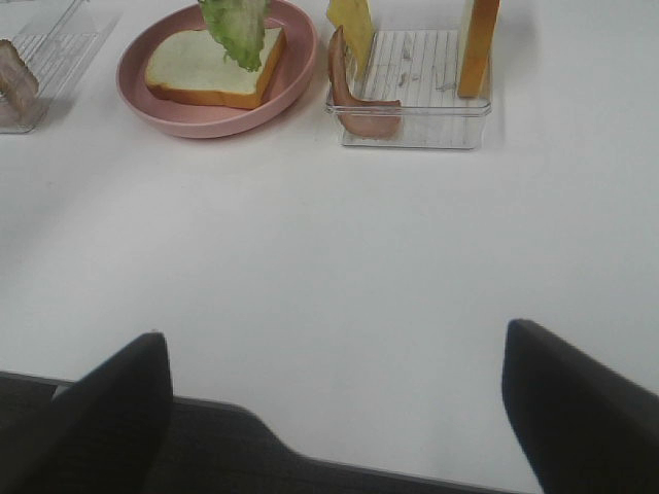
The distance separating the lettuce seen at x=234, y=21 from the fingertips is 0.403m.
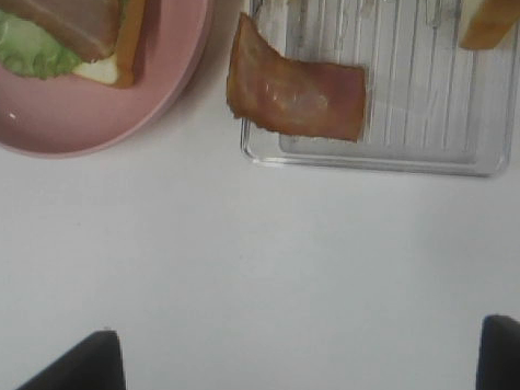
The distance separating the bacon strip seen at x=296, y=98 from the fingertips is 0.198m.
